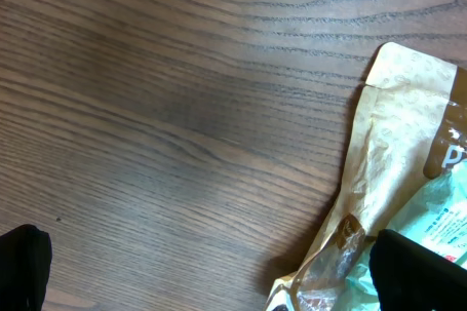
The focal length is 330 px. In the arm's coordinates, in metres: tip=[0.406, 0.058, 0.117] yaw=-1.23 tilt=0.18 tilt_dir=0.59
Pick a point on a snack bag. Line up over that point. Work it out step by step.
Snack bag: pixel (437, 120)
Going straight down, the gripper lands at: (213, 126)
Gap right in the image ≈ 0.129 m
Gap up in the image ≈ 0.011 m
Image right, in the arm's axes = (cos(yaw), sin(yaw)) = (cos(-1.23), sin(-1.23)) = (0.334, -0.942)
Image up, in the arm's axes = (-sin(yaw), cos(yaw)) = (0.942, 0.334)
Move = gap right × image right + gap up × image up = 0.129 × (0.334, -0.942) + 0.011 × (0.942, 0.334) = (0.053, -0.118) m
New position = tip + move = (0.406, 0.058) + (0.053, -0.118) = (0.459, -0.060) m
Length of the move = √(0.053² + (-0.118)²) = 0.129 m
Already lined up (within 0.02 m)? 0.129 ≥ 0.02, so no
